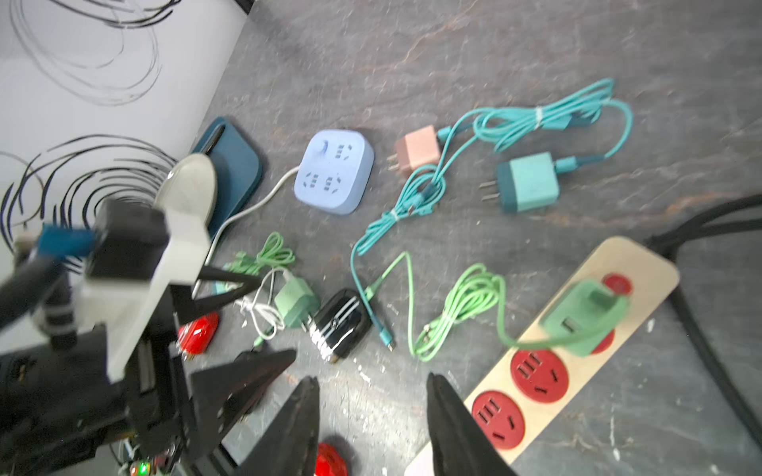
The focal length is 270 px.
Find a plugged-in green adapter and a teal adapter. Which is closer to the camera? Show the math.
Plugged-in green adapter: at (588, 311), depth ~ 15.4 cm
Teal adapter: at (528, 181), depth ~ 23.4 cm
Compare the depths: 15.4 < 23.4
Closer: plugged-in green adapter
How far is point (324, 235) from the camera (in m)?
0.360
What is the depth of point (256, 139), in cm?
48.5
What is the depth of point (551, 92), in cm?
26.9
